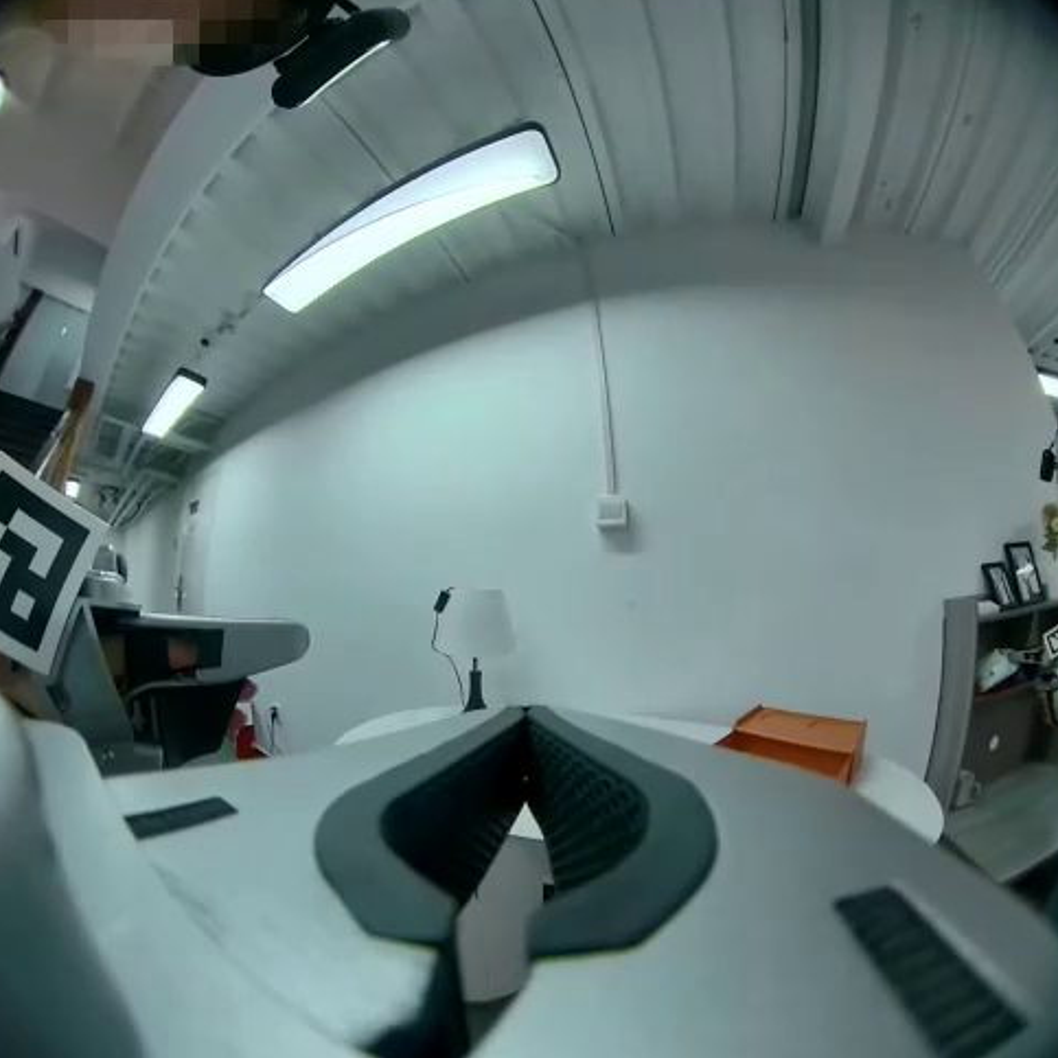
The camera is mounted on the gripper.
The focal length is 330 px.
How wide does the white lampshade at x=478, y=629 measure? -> That'd be about 17.7 cm.
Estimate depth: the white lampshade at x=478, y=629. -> Maybe 81.4 cm.
